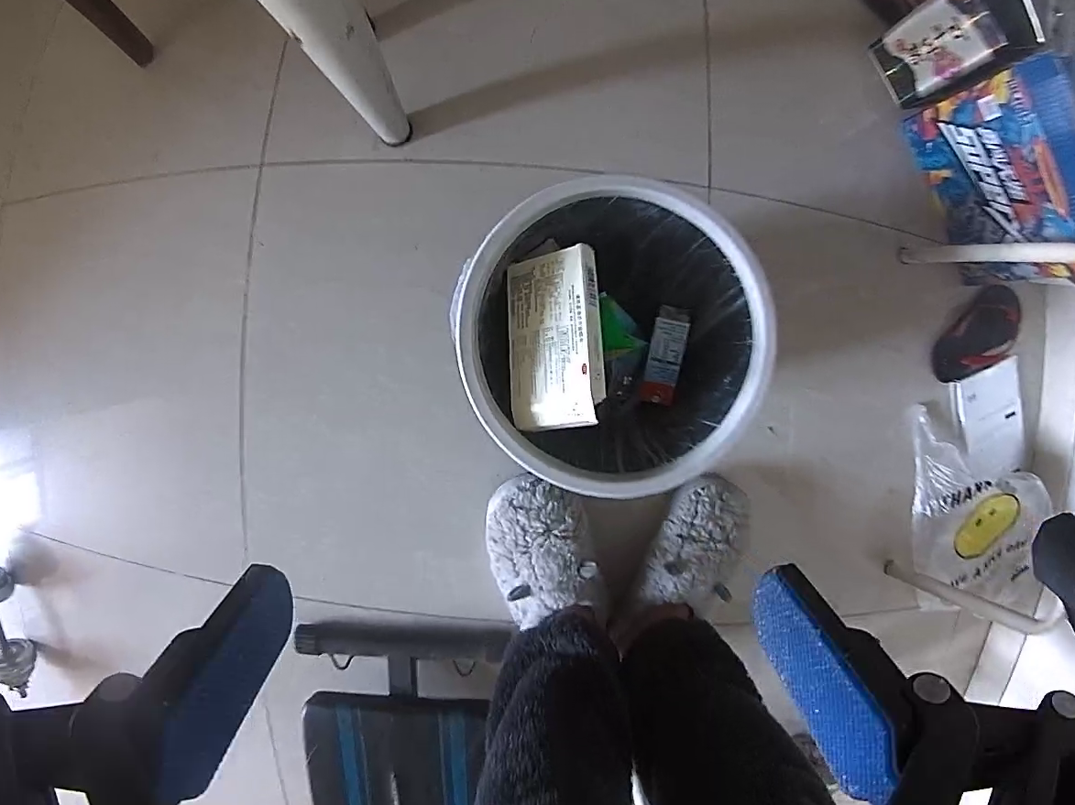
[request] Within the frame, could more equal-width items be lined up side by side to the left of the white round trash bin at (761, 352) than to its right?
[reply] yes
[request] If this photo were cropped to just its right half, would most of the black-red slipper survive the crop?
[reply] yes
